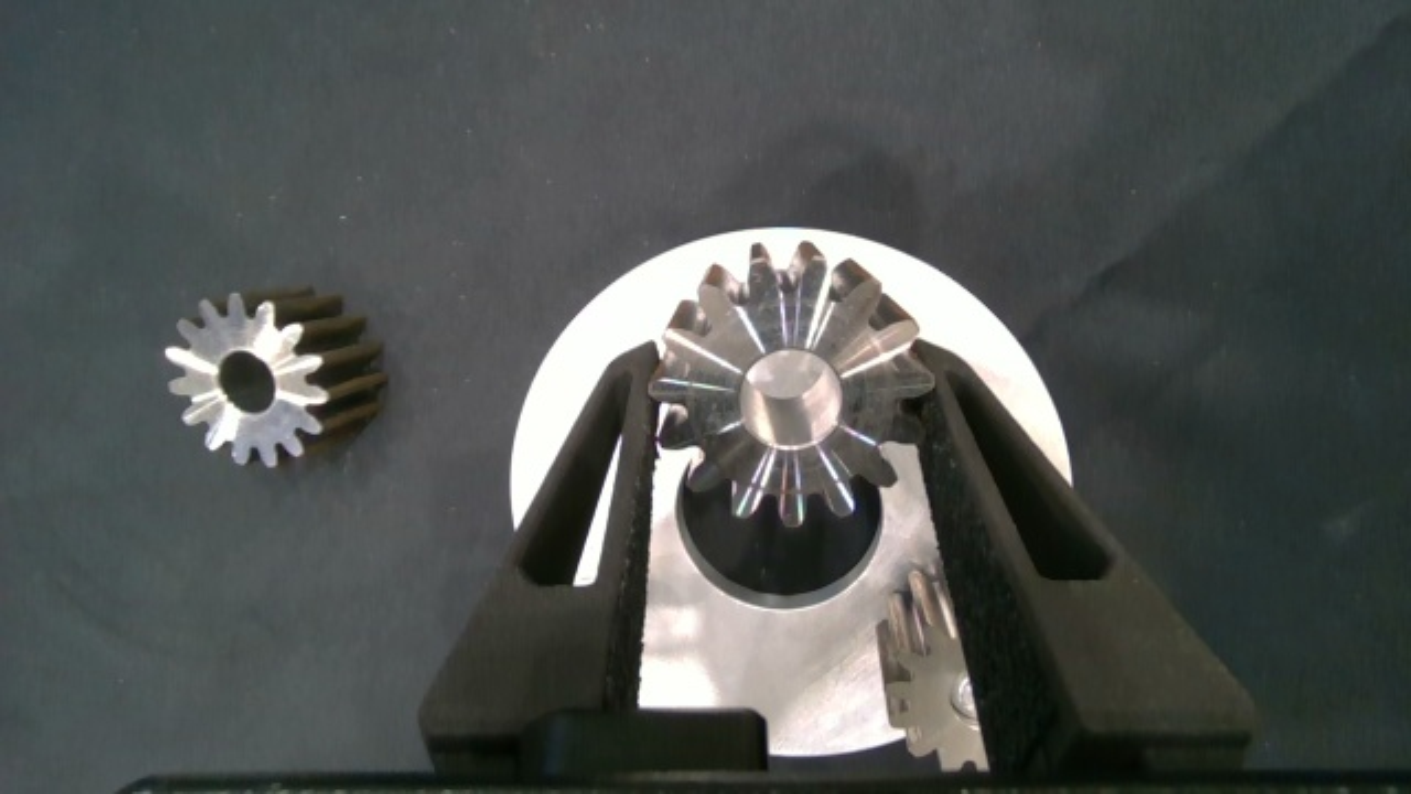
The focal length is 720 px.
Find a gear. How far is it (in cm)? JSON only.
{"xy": [281, 387], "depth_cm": 16.5}
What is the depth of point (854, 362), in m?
0.106
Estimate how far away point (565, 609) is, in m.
0.074
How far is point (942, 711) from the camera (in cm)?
15.1
